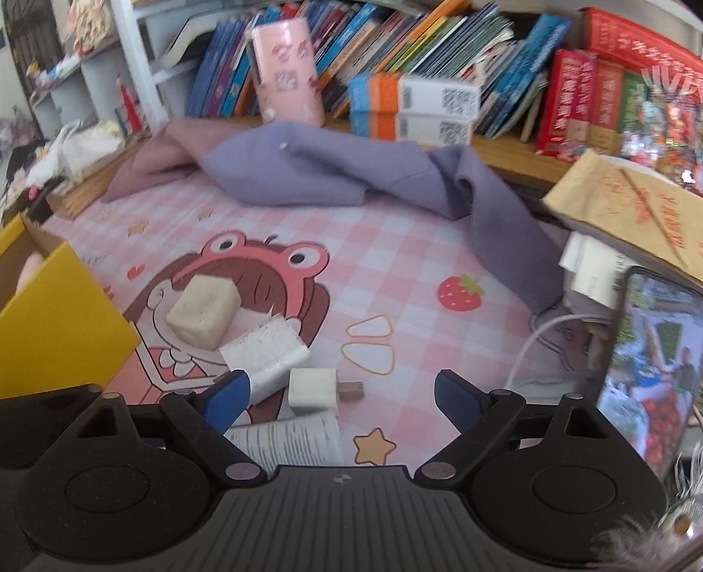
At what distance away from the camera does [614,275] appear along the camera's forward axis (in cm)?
15.1

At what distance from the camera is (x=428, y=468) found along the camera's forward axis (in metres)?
0.056

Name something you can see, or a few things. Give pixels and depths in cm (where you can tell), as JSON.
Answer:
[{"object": "small white plug adapter", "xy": [314, 393], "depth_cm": 18.3}, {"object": "yellow box", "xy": [52, 328]}, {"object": "pink cylinder", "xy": [284, 73], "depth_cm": 34.3}, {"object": "propped phone", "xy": [655, 368]}, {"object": "purple cloth", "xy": [334, 172], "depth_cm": 34.0}, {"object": "white cable", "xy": [553, 321]}]

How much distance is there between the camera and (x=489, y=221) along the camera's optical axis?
27.2cm

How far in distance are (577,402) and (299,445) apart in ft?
0.445

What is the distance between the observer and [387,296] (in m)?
0.262

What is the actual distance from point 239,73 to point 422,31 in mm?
308

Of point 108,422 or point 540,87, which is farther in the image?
point 540,87

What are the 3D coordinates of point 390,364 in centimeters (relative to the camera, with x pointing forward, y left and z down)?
(22.0, -2.6, 5.3)

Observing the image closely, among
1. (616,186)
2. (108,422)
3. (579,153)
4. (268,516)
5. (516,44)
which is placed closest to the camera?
(268,516)

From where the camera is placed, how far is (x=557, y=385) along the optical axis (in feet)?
0.564

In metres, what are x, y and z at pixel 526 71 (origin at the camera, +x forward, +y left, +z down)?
(0.284, -0.202, -0.246)

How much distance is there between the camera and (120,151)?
479mm

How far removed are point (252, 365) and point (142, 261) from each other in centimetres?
23.4

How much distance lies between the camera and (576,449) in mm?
54

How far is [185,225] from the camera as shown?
1.191 feet

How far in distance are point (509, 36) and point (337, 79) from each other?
241 millimetres
